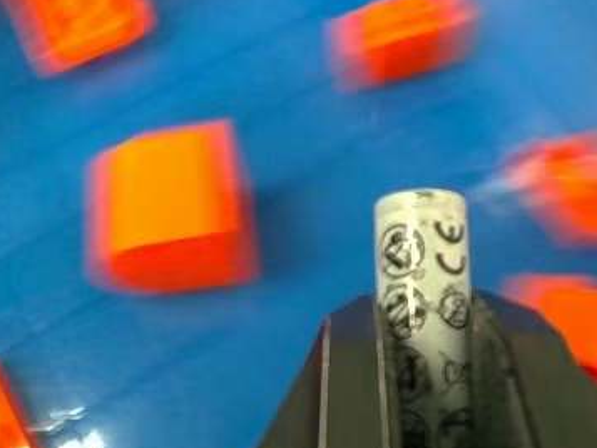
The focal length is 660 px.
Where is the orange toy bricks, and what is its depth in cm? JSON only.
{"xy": [169, 203], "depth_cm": 16.2}
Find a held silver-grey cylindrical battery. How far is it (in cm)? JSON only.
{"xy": [423, 360], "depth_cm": 8.8}
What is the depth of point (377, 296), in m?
0.10
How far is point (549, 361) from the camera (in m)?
0.07
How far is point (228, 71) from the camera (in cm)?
21.4
